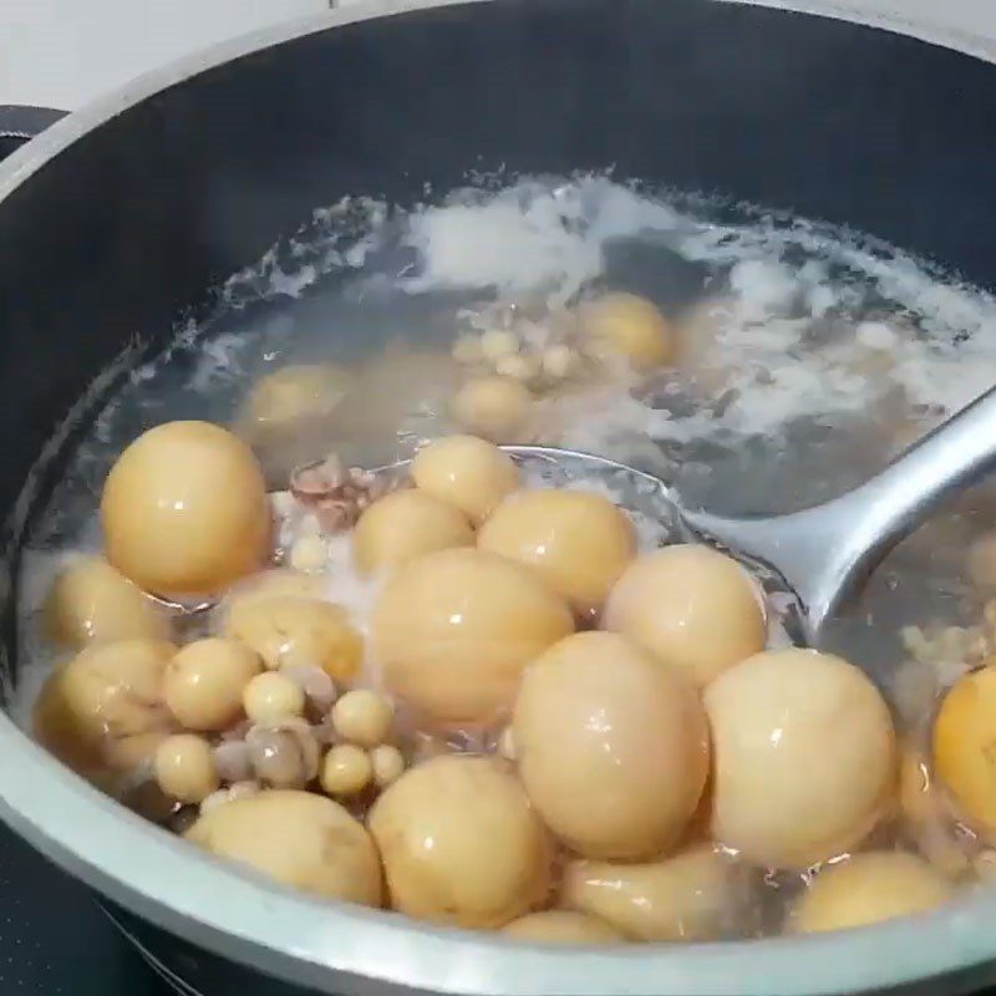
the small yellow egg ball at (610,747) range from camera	0.326 m
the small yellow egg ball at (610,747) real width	0.030 m
